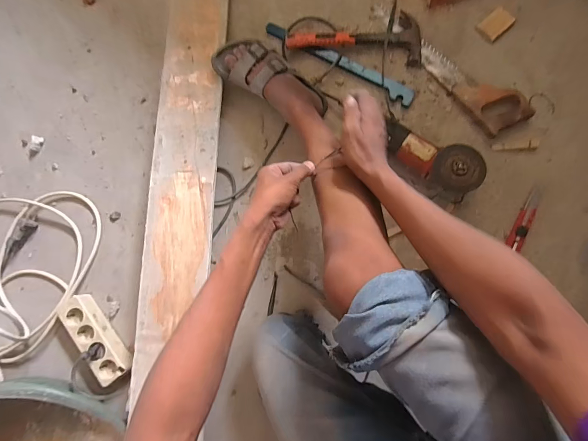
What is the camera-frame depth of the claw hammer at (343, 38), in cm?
75.8
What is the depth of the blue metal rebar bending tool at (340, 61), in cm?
76.1
